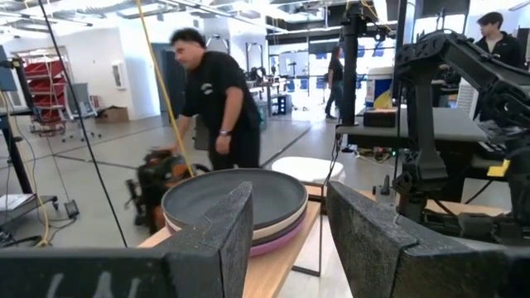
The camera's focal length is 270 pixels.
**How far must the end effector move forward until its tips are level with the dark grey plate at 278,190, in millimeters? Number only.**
259

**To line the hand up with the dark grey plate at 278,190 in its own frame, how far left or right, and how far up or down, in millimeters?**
right: 6, down: 135

